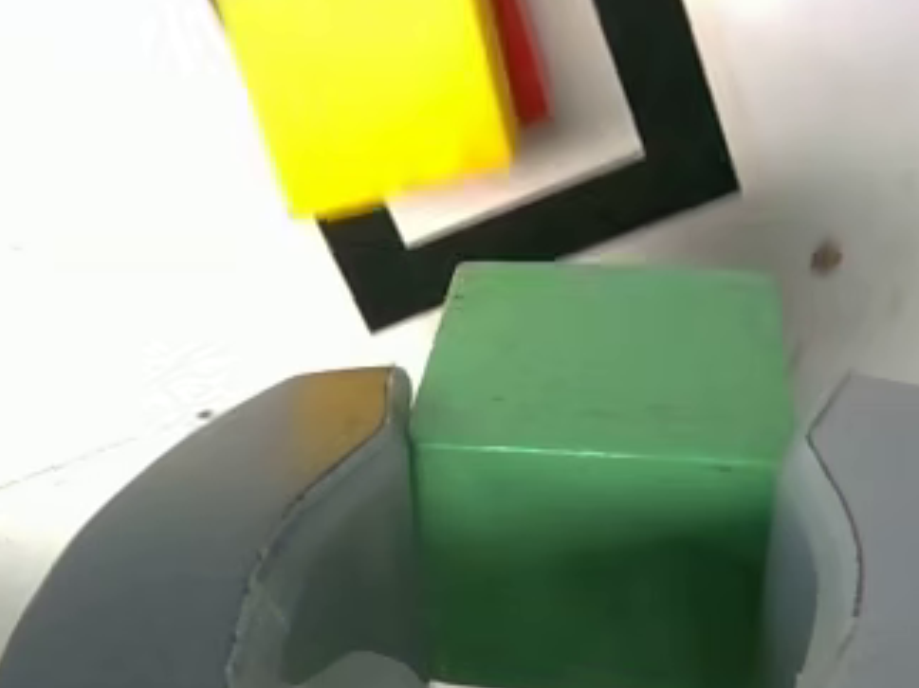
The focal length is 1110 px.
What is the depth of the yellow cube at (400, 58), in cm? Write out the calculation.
Actual size ≈ 4.1 cm
Edge pixels: (253, 102), (496, 30)
Size in the image = √((496 − 253)² + (102 − 30)²) = 253 px
Distance from the camera = focal length × actual size / size in the image = 1110 × 4.1 / 253 = 18.0 cm
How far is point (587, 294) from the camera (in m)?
0.131
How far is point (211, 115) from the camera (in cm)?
26.6
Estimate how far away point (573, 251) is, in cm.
27.3
